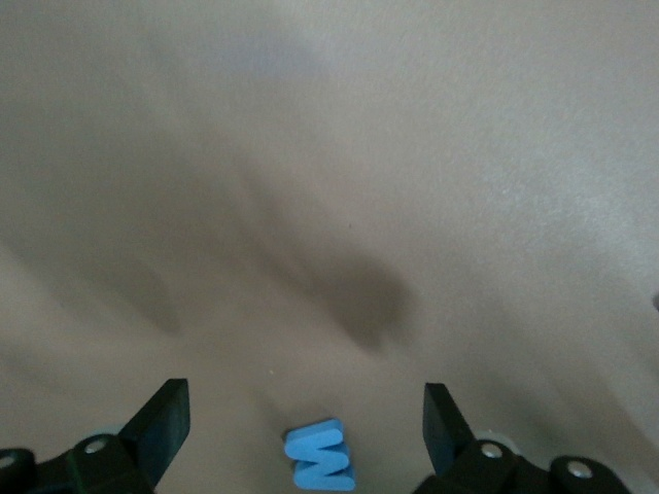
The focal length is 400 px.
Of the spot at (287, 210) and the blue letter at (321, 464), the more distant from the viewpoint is the blue letter at (321, 464).
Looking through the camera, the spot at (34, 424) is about 22.1 centimeters away.
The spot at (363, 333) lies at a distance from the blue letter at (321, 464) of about 7.6 centimeters.
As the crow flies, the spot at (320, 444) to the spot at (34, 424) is 16.1 centimeters.
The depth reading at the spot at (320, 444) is 20.1 centimeters.
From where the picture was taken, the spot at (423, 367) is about 19.1 centimeters away.
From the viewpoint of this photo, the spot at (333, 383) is 19.8 centimeters away.
